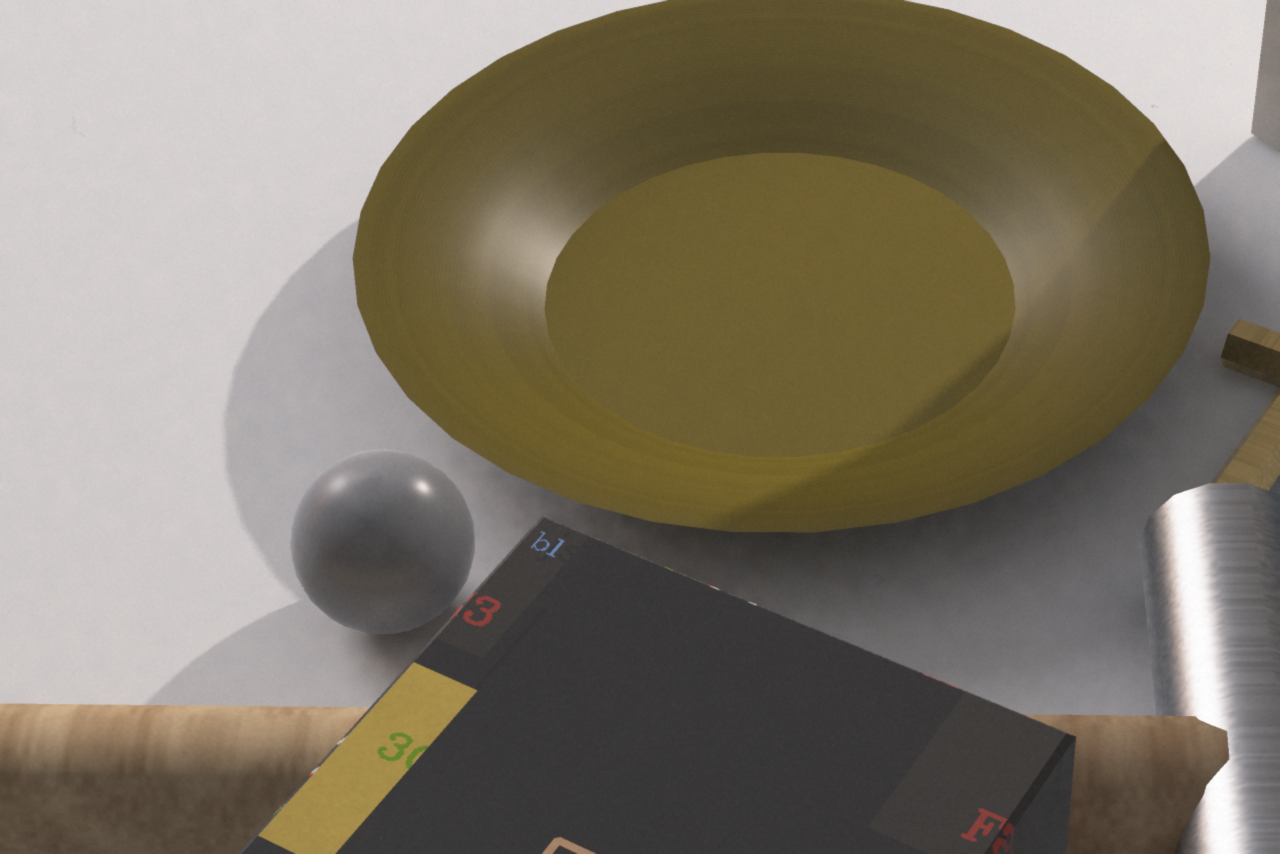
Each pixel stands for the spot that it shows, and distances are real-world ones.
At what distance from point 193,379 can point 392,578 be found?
8.7cm

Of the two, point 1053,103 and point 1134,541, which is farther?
point 1053,103

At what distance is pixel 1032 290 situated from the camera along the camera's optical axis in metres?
0.573

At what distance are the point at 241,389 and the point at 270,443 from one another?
16 mm

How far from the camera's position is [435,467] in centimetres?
51.6

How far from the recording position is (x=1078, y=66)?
1.972ft

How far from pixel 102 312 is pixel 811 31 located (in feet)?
0.488

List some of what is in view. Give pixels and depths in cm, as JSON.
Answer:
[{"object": "plate", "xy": [781, 262], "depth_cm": 58.4}]

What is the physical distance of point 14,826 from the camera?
473 mm

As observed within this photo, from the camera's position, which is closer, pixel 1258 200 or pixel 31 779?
pixel 31 779

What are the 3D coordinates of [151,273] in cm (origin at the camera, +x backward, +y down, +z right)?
(-59.5, -2.9, -9.2)

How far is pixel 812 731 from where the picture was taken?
326 millimetres

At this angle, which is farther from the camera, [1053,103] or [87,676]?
[1053,103]

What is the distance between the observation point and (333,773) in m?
0.324

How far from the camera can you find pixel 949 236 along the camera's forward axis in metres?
0.588

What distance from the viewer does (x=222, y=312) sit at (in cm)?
58.6

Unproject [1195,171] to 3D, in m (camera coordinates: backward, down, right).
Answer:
(-0.606, -0.049, 0.107)

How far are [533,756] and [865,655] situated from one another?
0.122 ft
